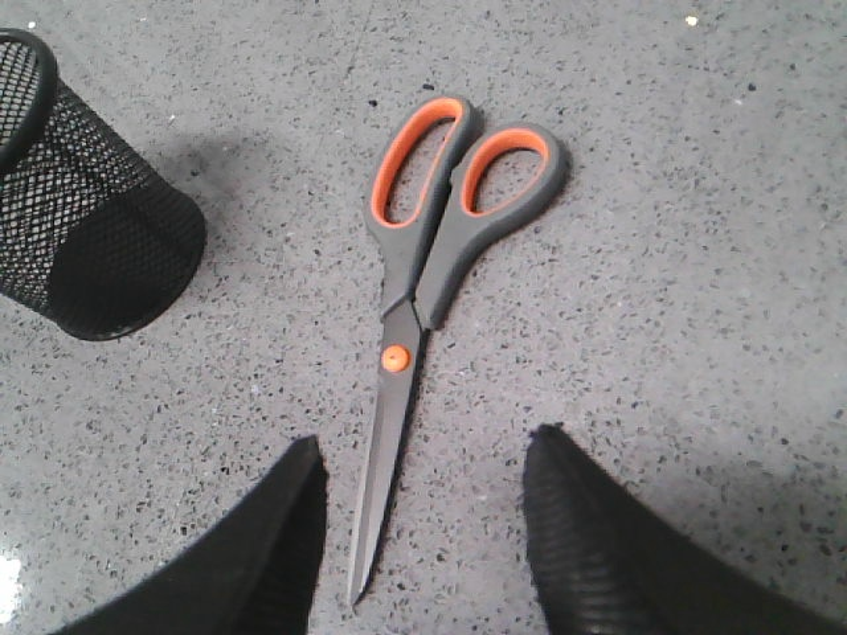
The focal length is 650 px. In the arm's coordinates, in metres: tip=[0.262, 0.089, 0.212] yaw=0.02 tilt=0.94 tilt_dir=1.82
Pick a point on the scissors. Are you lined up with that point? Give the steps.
Scissors: pixel (430, 248)
Spot straight below the gripper: (528, 565)
Gap right in the image ~ -0.024 m
Gap up in the image ~ 0.115 m
Image right, in the arm's axes = (cos(yaw), sin(yaw)) = (cos(0.02), sin(0.02)) = (1.000, 0.020)
Image up, in the arm's axes = (-sin(yaw), cos(yaw)) = (-0.020, 1.000)
Move = gap right * image right + gap up * image up = -0.024 * (1.000, 0.020) + 0.115 * (-0.020, 1.000) = (-0.026, 0.115) m
Target = tip + move = (0.262, 0.089) + (-0.026, 0.115) = (0.236, 0.204) m
Distance to move = sqrt((-0.026)**2 + 0.115**2) = 0.118 m
Lined up (within 0.02 m)? 0.118 >= 0.02, so no
